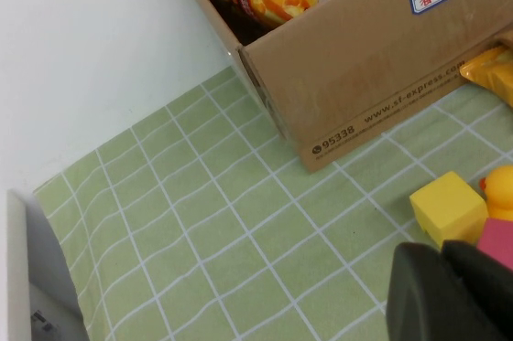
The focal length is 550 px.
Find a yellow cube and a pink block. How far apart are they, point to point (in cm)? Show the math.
Yellow cube: at (451, 210), depth: about 37.4 cm
Pink block: at (496, 242), depth: about 34.6 cm
Difference in the image plane: about 2.3 cm
Depth difference = 37.4 - 34.6 = 2.8 cm
Distance = sqrt(difference in the image plane^2 + depth difference^2) = sqrt(2.3^2 + 2.8^2) = 3.6 cm
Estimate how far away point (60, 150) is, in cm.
64.5
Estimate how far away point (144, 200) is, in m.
0.562
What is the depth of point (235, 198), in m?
0.512
